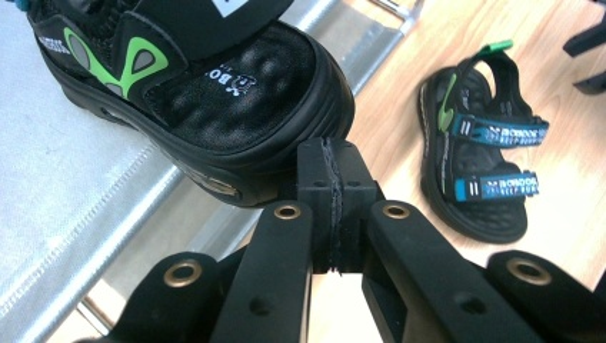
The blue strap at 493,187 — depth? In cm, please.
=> 26.5 cm
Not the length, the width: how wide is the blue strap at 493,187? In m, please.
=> 0.020 m
